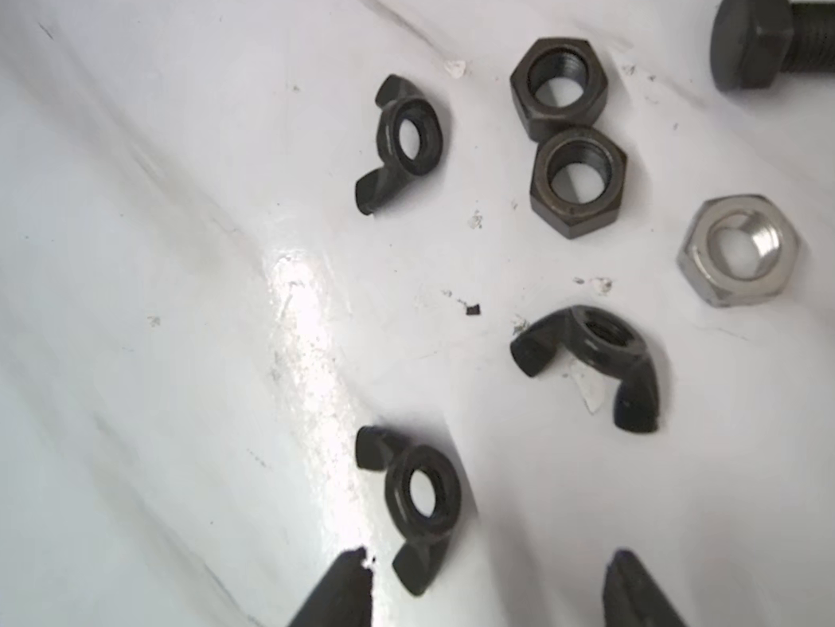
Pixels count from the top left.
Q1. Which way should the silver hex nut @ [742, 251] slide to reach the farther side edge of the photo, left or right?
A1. left

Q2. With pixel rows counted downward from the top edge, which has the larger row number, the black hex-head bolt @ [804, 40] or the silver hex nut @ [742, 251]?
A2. the silver hex nut

